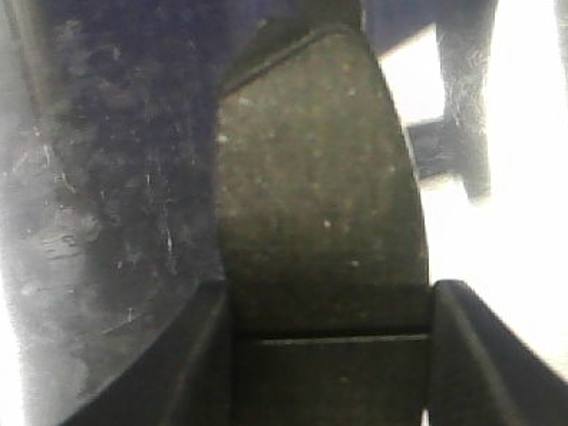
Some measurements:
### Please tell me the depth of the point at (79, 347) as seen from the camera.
0.284 m

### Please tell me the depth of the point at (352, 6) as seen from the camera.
0.110 m

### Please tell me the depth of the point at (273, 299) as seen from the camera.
0.112 m

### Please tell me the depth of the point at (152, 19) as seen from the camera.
0.354 m

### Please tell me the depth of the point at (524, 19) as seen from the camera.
0.374 m

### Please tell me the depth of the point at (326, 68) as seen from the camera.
0.106 m

